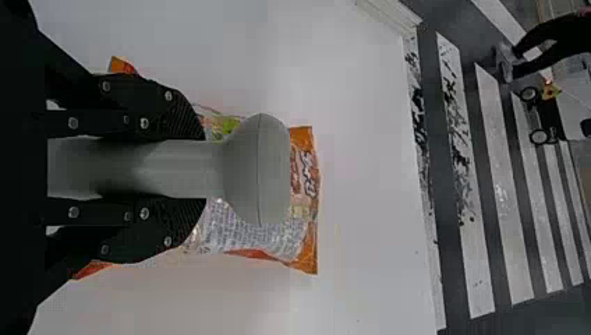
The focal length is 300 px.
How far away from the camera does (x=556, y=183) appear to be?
4046 mm

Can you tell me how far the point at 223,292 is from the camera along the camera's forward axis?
30.1 cm

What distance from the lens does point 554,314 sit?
9.951 ft

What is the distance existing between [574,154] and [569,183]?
0.874 m

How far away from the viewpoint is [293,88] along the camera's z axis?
0.416 m

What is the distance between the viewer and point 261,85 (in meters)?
0.384

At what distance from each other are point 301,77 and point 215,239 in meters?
0.273

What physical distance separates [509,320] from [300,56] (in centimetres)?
292.7

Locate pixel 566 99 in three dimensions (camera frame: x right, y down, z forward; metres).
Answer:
(3.023, -0.754, 3.408)

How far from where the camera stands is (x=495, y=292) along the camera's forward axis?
2.340 m

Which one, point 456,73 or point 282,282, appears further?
point 456,73

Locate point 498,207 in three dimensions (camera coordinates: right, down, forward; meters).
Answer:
(1.770, 0.367, 2.687)

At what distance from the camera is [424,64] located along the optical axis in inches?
91.39

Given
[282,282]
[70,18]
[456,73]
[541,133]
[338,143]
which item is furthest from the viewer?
[541,133]

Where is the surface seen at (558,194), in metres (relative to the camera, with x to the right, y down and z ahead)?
(3.420, 0.378, 3.978)

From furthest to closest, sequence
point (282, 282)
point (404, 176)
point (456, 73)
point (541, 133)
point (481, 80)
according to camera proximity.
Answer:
point (541, 133)
point (481, 80)
point (456, 73)
point (404, 176)
point (282, 282)

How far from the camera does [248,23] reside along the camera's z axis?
0.391 m

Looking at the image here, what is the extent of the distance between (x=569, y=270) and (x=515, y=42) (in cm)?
300.2

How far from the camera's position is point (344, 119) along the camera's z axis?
46.9cm

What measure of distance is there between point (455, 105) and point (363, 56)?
7.694ft

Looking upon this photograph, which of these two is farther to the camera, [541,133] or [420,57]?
[541,133]

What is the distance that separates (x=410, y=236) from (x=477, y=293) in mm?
2120

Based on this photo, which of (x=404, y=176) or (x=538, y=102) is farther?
(x=538, y=102)
